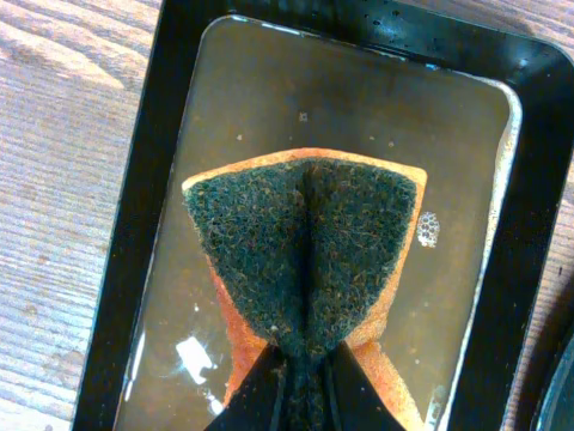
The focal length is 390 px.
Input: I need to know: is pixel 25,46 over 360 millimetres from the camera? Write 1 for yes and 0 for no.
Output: 0
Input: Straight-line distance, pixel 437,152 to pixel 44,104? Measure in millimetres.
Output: 203 millimetres
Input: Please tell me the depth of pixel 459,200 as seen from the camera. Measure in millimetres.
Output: 201 millimetres
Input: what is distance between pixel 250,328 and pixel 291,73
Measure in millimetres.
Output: 151 millimetres
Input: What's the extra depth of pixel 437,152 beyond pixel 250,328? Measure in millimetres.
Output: 118 millimetres
